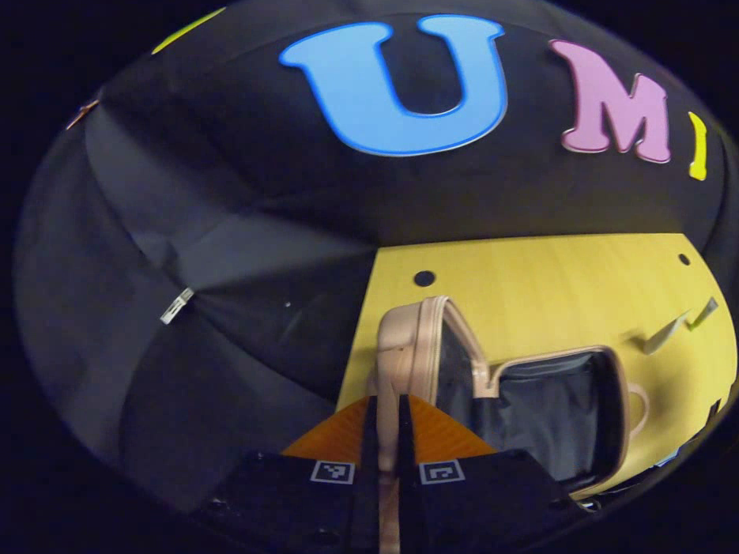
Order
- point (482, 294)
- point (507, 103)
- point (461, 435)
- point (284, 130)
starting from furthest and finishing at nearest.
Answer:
point (482, 294) → point (284, 130) → point (507, 103) → point (461, 435)

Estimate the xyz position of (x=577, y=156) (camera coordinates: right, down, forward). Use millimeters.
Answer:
(382, -262, 300)

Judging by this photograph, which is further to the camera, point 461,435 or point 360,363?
point 360,363

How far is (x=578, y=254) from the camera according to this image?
45.7 cm

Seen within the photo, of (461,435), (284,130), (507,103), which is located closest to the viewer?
(461,435)

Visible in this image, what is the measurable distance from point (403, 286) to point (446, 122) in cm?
40.4

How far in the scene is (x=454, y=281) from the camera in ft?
1.77

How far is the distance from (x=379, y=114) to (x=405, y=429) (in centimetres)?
42.4

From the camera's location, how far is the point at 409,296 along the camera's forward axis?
1.813ft

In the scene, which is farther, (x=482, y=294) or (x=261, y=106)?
(x=482, y=294)

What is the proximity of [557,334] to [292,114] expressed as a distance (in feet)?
2.14

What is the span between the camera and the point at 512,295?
18.29 inches

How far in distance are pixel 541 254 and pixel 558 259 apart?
0.05m

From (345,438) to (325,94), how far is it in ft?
1.45

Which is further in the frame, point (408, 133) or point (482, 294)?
point (482, 294)

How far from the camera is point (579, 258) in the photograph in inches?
17.73

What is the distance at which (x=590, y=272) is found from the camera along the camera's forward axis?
1.372 ft

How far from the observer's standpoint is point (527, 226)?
1.580ft

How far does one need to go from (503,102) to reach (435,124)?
0.401ft

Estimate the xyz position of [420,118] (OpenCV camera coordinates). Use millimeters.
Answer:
(72, -281, 314)

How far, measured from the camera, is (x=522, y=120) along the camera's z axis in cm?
28.4

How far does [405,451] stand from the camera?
7.0cm

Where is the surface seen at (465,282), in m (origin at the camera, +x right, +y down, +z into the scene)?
(0.212, 0.014, 0.529)
